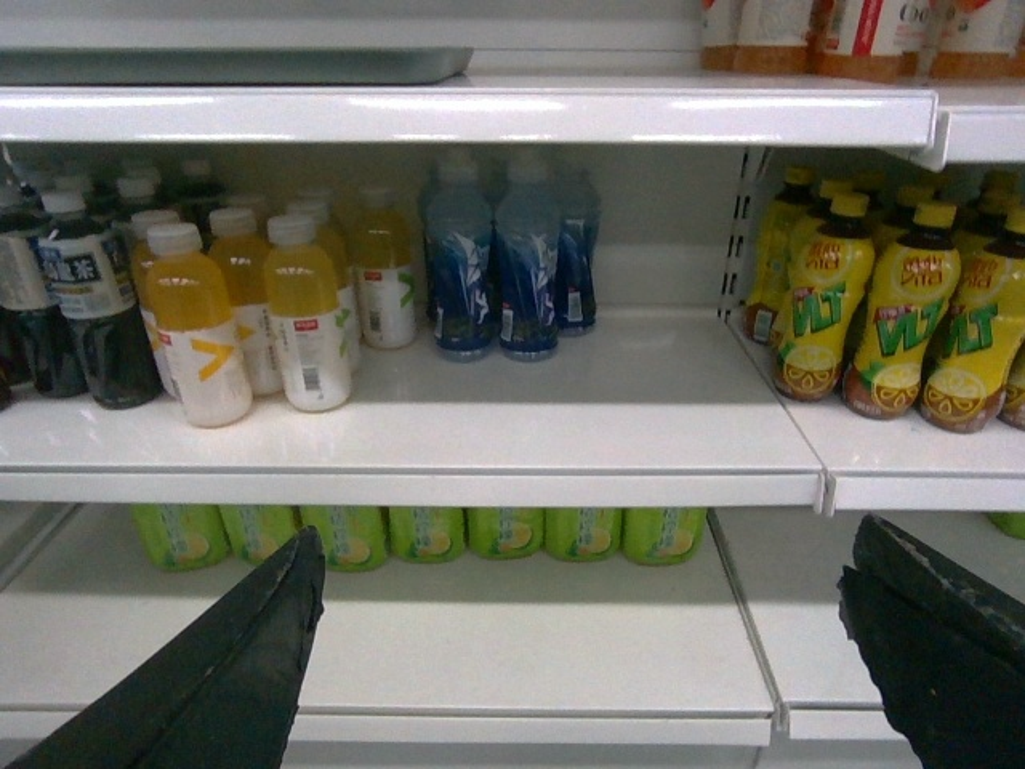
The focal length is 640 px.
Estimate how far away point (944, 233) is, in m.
0.553
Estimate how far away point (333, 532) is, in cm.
76.1
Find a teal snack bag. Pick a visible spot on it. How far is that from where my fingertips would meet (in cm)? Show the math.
Where the fingertips would meet: at (580, 541), depth ≈ 10.1 cm
Teal snack bag: at (660, 535), depth ≈ 77.7 cm
Forward = object depth - fingertip depth = 77.7 - 10.1 = 67.6 cm
Right of the fingertips ≈ 15.7 cm
Down from the fingertips ≈ 14.6 cm
Total distance = √(forward² + right² + down²) = √(67.6² + 15.7² + 14.6²) = 70.9 cm
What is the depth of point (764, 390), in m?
0.683
